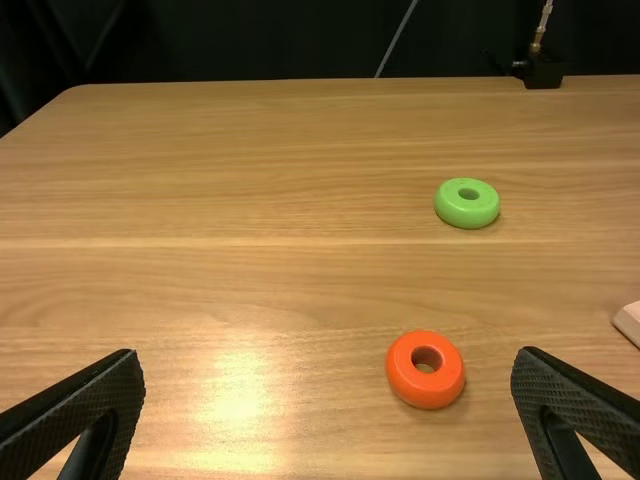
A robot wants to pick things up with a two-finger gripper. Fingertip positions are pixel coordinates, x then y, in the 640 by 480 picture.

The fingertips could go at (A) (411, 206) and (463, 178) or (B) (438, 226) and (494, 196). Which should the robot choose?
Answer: B

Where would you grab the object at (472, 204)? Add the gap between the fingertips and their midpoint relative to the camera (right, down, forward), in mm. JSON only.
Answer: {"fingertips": [[421, 199], [510, 219]], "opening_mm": 74, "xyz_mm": [120, -25, 332]}

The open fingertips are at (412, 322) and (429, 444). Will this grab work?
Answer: Yes

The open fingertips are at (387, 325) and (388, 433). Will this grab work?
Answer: No

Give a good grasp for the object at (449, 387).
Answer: [[367, 356], [480, 397]]

